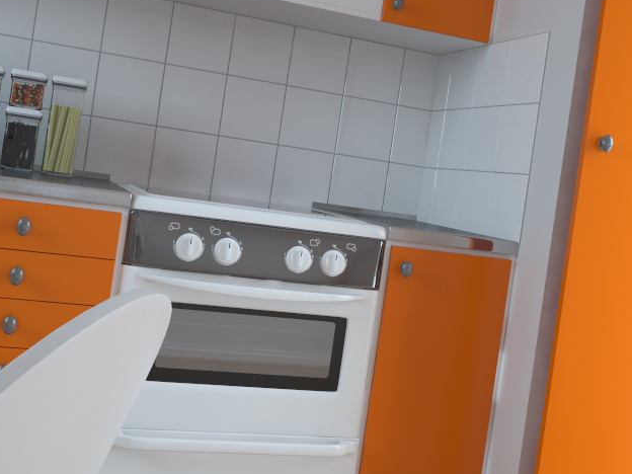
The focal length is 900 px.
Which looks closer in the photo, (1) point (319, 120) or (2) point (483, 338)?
(2) point (483, 338)

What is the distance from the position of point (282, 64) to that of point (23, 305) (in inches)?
45.8

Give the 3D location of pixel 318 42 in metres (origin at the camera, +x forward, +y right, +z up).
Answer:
(2.78, 0.01, 0.61)

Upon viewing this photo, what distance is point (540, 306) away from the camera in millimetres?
2176

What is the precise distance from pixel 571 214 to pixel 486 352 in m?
0.45

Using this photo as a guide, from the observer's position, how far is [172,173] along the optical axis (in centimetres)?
269

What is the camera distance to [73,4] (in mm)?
2559

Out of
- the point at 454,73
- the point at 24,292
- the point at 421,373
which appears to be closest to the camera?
the point at 24,292

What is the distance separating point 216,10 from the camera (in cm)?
268

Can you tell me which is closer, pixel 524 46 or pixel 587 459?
pixel 587 459

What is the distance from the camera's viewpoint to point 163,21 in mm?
2636

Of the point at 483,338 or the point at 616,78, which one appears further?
the point at 483,338

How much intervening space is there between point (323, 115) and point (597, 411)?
4.05ft

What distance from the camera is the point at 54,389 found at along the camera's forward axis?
1.49 ft

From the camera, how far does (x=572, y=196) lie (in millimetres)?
2165

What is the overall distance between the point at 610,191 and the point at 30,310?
4.35 feet

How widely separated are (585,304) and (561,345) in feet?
0.37

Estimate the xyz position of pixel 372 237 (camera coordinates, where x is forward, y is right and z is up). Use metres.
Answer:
(2.18, 0.14, 0.00)

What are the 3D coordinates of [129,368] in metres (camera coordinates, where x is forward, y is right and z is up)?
(0.57, -0.12, -0.08)

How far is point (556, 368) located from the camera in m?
2.07

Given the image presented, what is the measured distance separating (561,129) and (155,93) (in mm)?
1191

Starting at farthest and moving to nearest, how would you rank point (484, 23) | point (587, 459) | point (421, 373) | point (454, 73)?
point (454, 73) > point (484, 23) > point (421, 373) > point (587, 459)

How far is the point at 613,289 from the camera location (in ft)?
6.84
